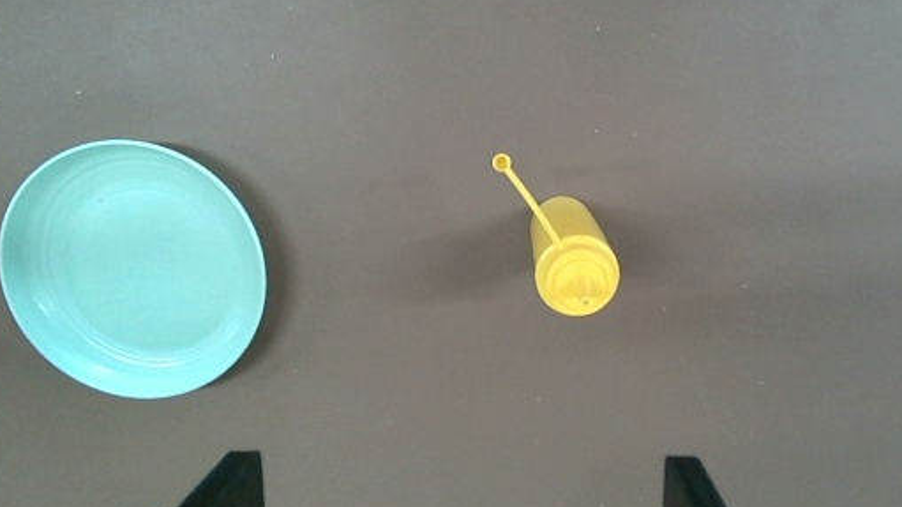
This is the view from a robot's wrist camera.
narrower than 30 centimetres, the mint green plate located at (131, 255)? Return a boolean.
true
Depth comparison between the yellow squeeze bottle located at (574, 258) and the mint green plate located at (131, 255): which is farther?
the mint green plate
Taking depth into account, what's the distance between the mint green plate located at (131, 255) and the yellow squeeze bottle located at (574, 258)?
approximately 0.359 metres
